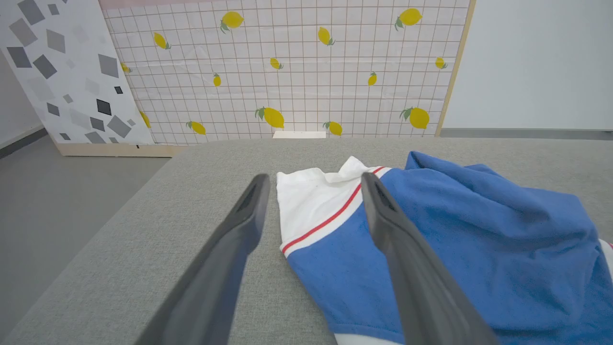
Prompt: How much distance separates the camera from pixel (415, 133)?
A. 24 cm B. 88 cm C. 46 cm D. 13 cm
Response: B.

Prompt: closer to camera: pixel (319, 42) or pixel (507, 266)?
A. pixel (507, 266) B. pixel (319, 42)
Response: A.

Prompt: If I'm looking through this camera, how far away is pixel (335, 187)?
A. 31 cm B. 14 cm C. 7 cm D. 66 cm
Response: A.

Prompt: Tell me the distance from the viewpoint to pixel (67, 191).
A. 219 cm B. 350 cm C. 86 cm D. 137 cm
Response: C.

